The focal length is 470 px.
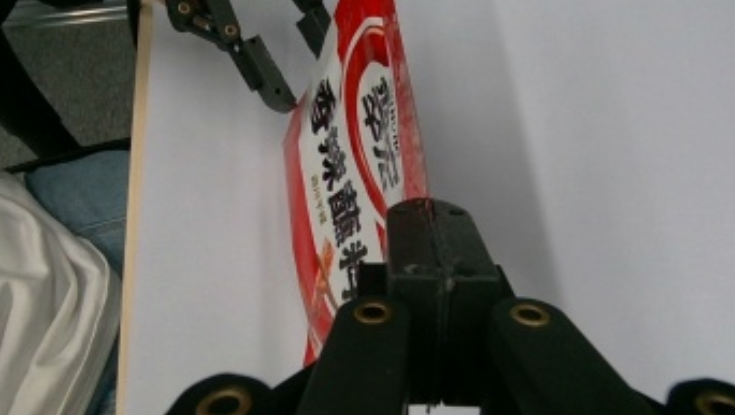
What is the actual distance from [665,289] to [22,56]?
4.524ft

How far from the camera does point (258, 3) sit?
1.250 feet

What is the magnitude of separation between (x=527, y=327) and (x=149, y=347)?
0.936ft

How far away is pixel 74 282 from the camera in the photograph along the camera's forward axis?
0.39 meters

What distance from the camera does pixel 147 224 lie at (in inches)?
12.72

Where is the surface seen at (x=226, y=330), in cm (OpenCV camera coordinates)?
(-8.8, 7.7, 29.5)

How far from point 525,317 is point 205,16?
21.3 centimetres

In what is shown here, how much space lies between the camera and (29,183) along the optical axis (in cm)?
45.9

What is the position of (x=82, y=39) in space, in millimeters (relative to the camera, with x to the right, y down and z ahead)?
(-683, -403, 1124)

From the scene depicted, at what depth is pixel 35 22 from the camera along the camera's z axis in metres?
1.15

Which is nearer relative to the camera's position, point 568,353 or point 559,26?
point 568,353

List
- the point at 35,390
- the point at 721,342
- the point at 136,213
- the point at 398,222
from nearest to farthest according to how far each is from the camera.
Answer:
the point at 398,222 → the point at 721,342 → the point at 136,213 → the point at 35,390

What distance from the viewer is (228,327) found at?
29.5 centimetres

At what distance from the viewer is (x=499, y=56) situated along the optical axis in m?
0.35

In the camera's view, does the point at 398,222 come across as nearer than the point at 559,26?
Yes

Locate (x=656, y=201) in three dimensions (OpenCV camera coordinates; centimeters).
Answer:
(19.2, -0.4, 30.4)

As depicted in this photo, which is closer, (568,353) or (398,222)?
(568,353)

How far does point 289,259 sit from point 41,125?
452 mm

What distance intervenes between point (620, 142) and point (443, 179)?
4.96 inches

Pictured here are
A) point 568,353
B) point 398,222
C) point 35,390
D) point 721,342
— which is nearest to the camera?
point 568,353

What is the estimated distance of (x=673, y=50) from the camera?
341 mm

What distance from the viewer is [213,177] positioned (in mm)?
331

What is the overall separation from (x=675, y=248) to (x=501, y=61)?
17.5cm
